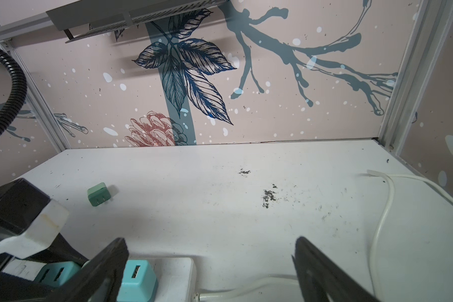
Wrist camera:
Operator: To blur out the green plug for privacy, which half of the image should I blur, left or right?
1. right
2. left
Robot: 2
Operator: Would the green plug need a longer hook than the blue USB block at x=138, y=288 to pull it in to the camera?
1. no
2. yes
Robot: 2
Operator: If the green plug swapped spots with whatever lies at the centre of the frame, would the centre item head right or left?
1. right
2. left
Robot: 2
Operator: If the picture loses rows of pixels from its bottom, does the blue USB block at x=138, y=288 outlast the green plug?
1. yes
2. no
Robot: 2
